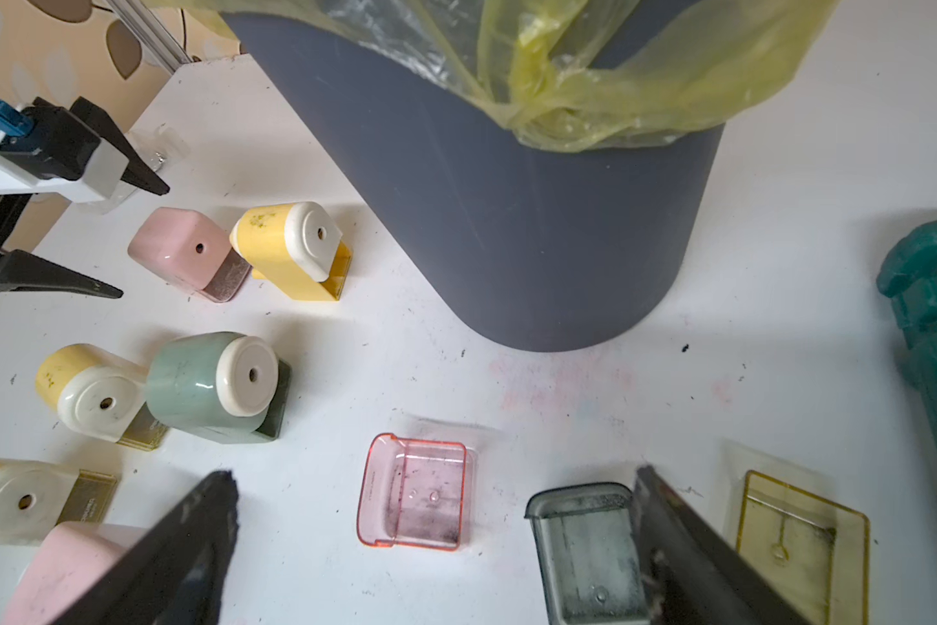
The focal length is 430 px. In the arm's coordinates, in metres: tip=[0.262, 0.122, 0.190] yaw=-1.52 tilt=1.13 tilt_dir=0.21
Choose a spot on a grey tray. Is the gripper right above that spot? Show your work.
Grey tray: at (581, 560)
Where the gripper would land: (548, 562)
Gap right in the picture ≈ 0.018 m
Gap up in the picture ≈ 0.000 m
Picture right, in the arm's axes = (cos(yaw), sin(yaw)) = (cos(-1.52), sin(-1.52)) = (0.051, -0.999)
Picture up, in the arm's axes = (-sin(yaw), cos(yaw)) = (0.999, 0.051)
Move = gap right · picture right + gap up · picture up = 0.018 · (0.051, -0.999) + 0.000 · (0.999, 0.051) = (0.001, -0.018) m
Goal = tip + move = (0.262, 0.122) + (0.001, -0.018) = (0.263, 0.104) m
Distance to move = √(0.001² + (-0.018)²) = 0.018 m
Lined up (within 0.02 m)? 0.018 < 0.02, so yes
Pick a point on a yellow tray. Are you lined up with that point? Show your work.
Yellow tray: at (802, 539)
Where the gripper would land: (548, 562)
Gap right in the picture ≈ 0.120 m
Gap up in the picture ≈ 0.006 m
Picture right, in the arm's axes = (cos(yaw), sin(yaw)) = (cos(-1.52), sin(-1.52)) = (0.051, -0.999)
Picture up, in the arm's axes = (-sin(yaw), cos(yaw)) = (0.999, 0.051)
Move = gap right · picture right + gap up · picture up = 0.120 · (0.051, -0.999) + 0.006 · (0.999, 0.051) = (0.012, -0.120) m
Goal = tip + move = (0.262, 0.122) + (0.012, -0.120) = (0.274, 0.002) m
Distance to move = √(0.012² + (-0.120)²) = 0.121 m
Lined up (within 0.02 m)? 0.121 ≥ 0.02, so no
